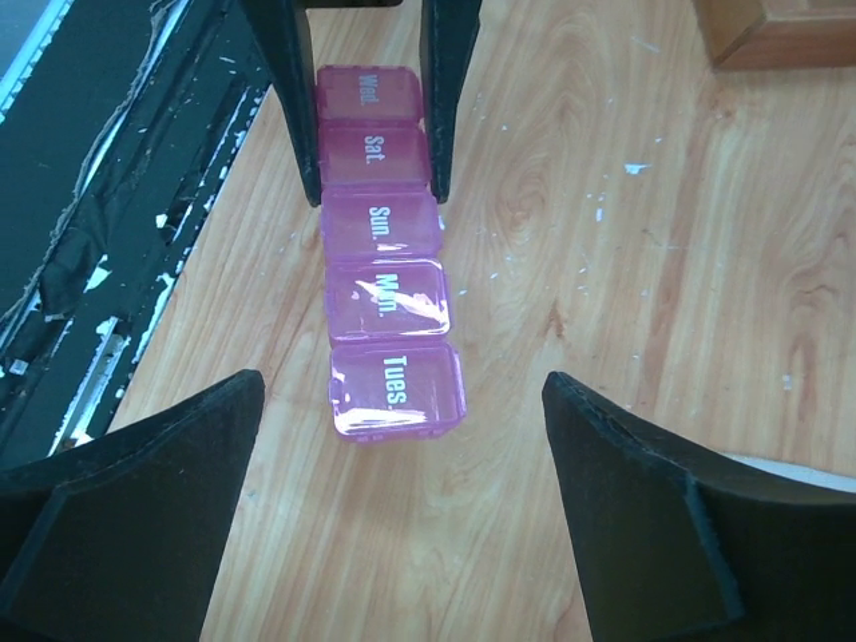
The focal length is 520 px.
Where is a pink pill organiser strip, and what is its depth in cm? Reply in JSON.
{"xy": [396, 380], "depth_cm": 15.5}
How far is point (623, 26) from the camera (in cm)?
34.8
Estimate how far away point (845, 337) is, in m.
0.32
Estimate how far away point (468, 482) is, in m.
0.27
